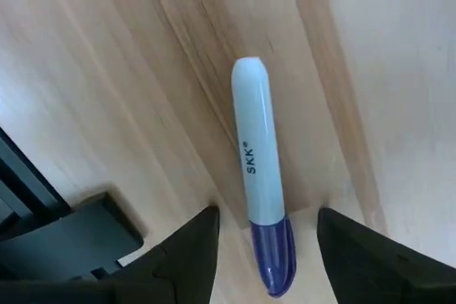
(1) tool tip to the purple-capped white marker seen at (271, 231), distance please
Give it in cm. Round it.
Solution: 2 centimetres
